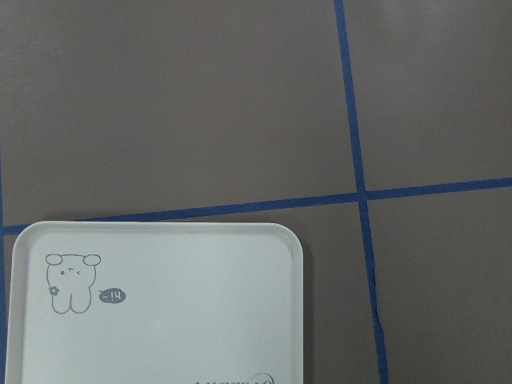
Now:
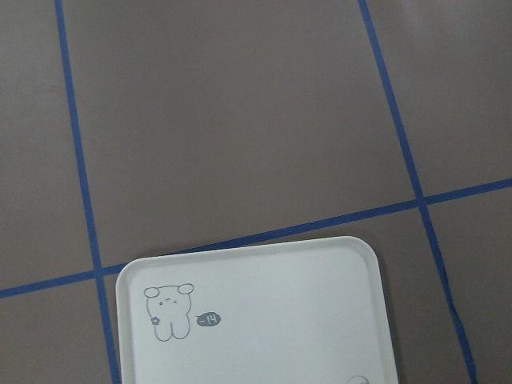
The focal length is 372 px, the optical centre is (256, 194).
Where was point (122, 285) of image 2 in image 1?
[20, 247]
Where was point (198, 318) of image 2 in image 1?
[101, 293]
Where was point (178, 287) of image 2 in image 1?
[83, 257]
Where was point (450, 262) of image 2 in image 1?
[381, 264]
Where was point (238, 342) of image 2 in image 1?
[142, 323]
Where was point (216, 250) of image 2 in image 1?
[131, 221]
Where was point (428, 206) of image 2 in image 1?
[368, 202]
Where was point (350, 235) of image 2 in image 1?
[278, 223]
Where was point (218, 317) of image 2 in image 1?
[123, 294]
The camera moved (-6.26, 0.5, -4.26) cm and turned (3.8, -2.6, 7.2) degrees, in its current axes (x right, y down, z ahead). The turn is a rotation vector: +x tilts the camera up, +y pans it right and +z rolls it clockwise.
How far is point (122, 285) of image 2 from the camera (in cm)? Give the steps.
Same point in image 1: (20, 247)
Lens distortion: small
Without the rotation = (20, 247) rotated by (-3.8, 2.6, -7.2) degrees = (50, 299)
Parallax in x = 50 - 122 = -72 px
Pixels from centre = 50 - 256 = -206 px
Depth = (focal length * move right - pixels from centre * move ahead) / parallax = (372 * (-6.26) - (-206) * (-4.26)) / (-72) = (-2328.72 - 877.56) / (-72) = -3206.28 / (-72) = 44.5 cm
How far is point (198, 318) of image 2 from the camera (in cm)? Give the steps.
Same point in image 1: (101, 293)
Lens distortion: small
Without the rotation = (101, 293) rotated by (-3.8, 2.6, -7.2) degrees = (132, 336)
Parallax in x = 132 - 198 = -66 px
Pixels from centre = 132 - 256 = -124 px
Depth = (focal length * move right - pixels from centre * move ahead) / parallax = (372 * (-6.26) - (-124) * (-4.26)) / (-66) = (-2328.72 - 528.24) / (-66) = -2856.96 / (-66) = 43.3 cm
